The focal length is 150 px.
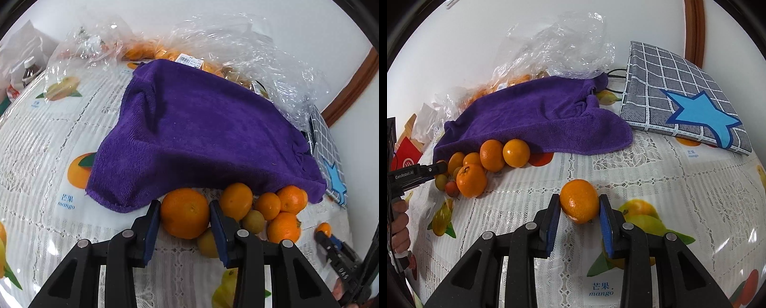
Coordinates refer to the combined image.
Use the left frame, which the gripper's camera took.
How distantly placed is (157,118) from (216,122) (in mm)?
90

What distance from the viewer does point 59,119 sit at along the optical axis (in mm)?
134

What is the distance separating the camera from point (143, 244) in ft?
0.220

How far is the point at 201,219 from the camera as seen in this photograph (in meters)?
0.102

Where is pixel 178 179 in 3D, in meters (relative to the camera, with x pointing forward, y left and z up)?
(0.129, 0.010, -0.022)

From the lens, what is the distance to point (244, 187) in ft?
0.451

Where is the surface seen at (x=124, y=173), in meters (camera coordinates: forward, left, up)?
(0.107, 0.048, -0.014)

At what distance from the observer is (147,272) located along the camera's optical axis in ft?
0.291

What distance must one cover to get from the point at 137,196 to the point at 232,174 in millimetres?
87

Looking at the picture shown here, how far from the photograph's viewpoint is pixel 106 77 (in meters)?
0.211

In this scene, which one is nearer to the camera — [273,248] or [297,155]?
[273,248]

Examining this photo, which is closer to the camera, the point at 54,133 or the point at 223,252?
the point at 223,252

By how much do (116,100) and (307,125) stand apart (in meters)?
0.405

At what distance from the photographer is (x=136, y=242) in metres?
0.068

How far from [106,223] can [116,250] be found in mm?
52

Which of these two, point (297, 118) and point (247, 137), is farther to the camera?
point (297, 118)

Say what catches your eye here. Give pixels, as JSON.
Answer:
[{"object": "clear bag", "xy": [175, 55]}]

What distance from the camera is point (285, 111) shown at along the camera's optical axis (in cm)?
30.2
